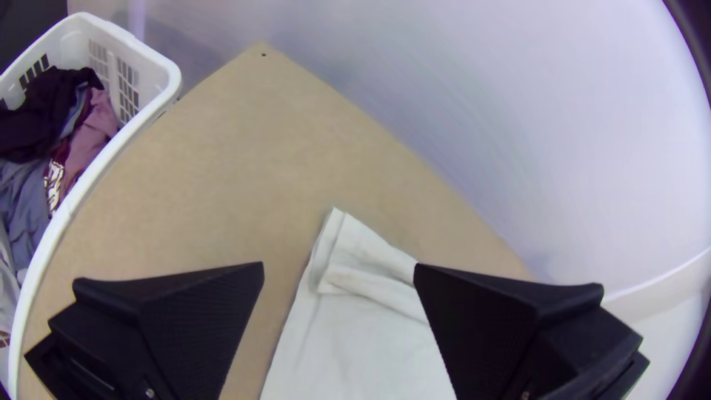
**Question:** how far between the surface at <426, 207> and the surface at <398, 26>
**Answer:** 29.1 cm

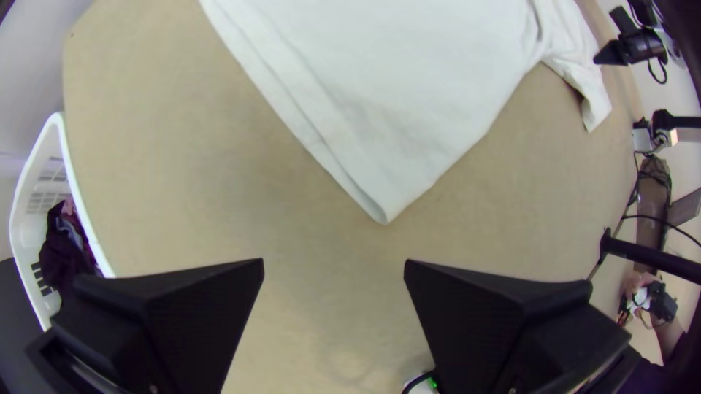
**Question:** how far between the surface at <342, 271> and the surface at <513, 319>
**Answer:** 16.7 cm

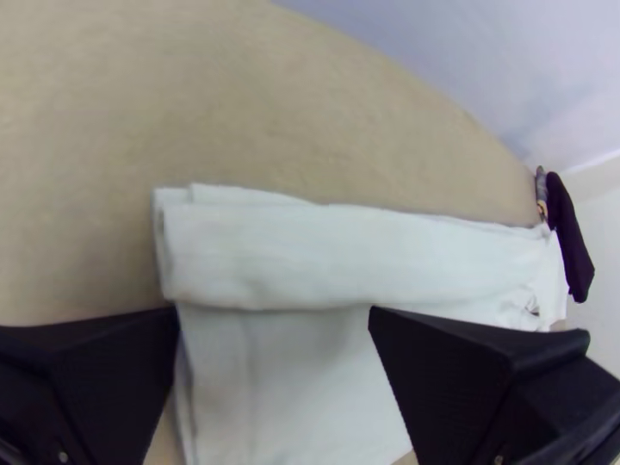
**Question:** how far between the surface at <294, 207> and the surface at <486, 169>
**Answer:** 32.4 cm

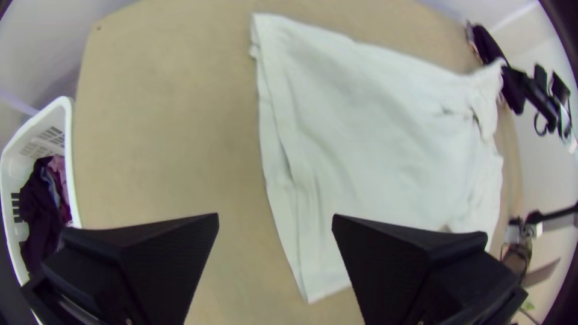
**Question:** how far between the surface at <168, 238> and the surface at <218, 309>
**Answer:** 19.4 cm

